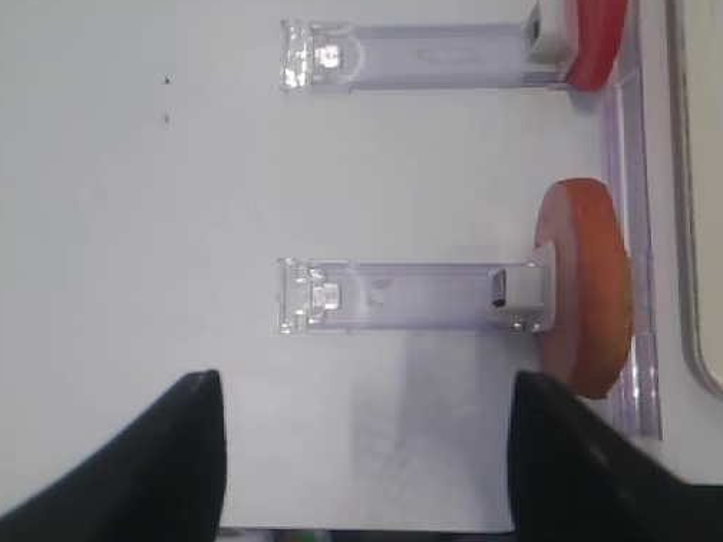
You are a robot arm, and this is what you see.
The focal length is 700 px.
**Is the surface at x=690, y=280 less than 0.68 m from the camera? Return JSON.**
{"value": true}

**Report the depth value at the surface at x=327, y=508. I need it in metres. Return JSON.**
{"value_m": 0.34}

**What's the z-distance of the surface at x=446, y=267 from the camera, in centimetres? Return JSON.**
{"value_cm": 36}

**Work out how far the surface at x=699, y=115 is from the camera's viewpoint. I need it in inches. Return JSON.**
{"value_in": 14}

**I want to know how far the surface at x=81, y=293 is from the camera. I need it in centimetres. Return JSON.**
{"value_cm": 36}

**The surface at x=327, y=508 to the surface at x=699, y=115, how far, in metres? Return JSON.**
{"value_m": 0.27}

